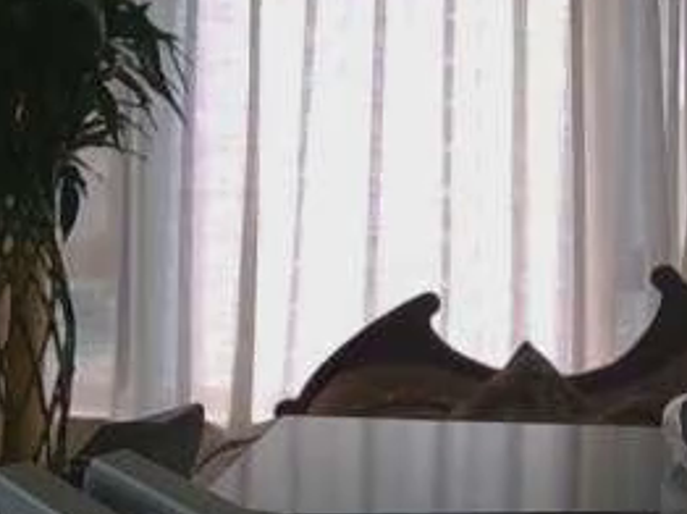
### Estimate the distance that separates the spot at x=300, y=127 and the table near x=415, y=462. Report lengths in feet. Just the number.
6.9

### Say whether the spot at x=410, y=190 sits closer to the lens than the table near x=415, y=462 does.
No.

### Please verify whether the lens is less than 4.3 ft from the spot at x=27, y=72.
No.

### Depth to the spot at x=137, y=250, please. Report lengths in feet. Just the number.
10.2

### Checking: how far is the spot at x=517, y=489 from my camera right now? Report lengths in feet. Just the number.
3.1

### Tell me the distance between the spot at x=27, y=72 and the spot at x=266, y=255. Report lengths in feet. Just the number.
3.3

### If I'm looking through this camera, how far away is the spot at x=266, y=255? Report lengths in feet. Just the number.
10.0

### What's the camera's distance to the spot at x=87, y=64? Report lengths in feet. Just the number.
7.5

